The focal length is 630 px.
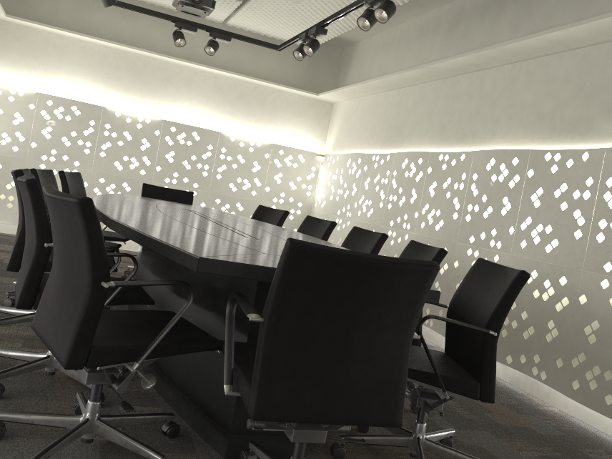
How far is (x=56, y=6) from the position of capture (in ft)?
20.5

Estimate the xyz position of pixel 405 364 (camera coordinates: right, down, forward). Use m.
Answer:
(0.26, 0.35, 1.67)

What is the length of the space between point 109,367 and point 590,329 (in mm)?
2473

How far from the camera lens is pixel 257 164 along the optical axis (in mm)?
7075

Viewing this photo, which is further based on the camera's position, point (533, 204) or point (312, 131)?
point (312, 131)

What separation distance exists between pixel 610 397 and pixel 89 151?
5.27m

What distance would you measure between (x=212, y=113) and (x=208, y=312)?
4901 mm

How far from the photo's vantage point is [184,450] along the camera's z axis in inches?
80.1

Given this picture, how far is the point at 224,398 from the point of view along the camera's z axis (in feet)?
6.83

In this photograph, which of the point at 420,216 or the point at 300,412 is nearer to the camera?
the point at 300,412

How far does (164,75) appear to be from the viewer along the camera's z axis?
21.8 ft

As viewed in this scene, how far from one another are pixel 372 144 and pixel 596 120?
2849 millimetres

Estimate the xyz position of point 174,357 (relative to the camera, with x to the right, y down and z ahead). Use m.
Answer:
(-0.50, 0.49, 2.44)

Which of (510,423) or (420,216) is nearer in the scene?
(510,423)

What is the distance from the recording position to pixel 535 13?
408 cm

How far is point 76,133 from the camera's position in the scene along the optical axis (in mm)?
6295

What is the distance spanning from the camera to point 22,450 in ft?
6.05

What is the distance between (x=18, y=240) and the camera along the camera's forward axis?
2808 mm

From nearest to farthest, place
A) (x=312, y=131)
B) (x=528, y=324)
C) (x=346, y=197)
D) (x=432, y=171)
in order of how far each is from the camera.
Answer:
1. (x=528, y=324)
2. (x=432, y=171)
3. (x=346, y=197)
4. (x=312, y=131)

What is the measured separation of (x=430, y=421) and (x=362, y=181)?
352 centimetres

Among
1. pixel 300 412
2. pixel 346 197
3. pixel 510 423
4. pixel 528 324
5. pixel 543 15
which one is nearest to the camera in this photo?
pixel 300 412

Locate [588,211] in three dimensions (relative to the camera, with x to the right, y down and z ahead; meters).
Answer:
(1.49, -0.09, 3.30)

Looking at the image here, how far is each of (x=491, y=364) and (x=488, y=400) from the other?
0.38 ft
